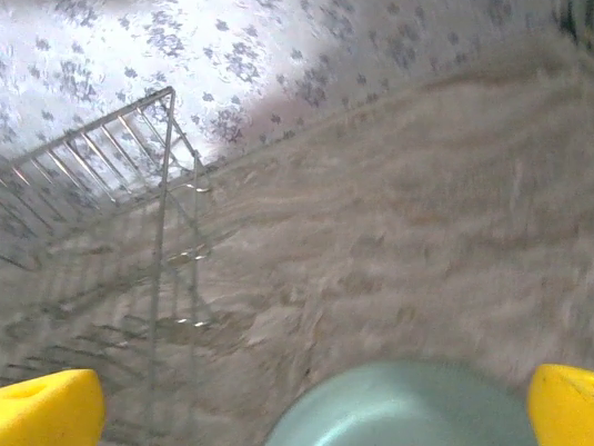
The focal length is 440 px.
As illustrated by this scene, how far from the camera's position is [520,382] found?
27.7 cm

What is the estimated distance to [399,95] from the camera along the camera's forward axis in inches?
19.94

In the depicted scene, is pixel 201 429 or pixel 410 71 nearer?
pixel 201 429

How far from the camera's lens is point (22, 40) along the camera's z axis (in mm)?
449

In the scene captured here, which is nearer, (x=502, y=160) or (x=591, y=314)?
(x=591, y=314)

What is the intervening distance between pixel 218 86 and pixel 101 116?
0.144m

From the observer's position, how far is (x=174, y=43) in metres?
0.470

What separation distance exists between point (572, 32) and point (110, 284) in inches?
23.76

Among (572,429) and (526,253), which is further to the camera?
(526,253)

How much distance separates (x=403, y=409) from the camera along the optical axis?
0.297 metres

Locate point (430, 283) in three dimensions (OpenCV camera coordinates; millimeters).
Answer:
(108, 48, 346)

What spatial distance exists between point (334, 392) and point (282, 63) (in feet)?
1.180

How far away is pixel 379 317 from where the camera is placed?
1.138 feet

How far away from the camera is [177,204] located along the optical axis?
0.552 m

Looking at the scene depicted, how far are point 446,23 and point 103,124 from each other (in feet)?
1.373

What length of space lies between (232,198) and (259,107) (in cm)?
11.9

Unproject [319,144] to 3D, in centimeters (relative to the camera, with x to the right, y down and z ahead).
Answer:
(2.6, -9.3, 51.0)

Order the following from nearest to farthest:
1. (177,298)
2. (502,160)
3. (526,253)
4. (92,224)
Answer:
(526,253), (502,160), (177,298), (92,224)

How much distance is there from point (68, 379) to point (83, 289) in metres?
0.493

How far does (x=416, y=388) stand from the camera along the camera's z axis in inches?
11.88

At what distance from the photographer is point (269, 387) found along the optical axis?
35.0 cm

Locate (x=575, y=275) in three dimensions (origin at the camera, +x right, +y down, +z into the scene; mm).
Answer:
(200, 37, 301)

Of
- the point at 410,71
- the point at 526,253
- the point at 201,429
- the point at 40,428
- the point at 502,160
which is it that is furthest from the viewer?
the point at 410,71
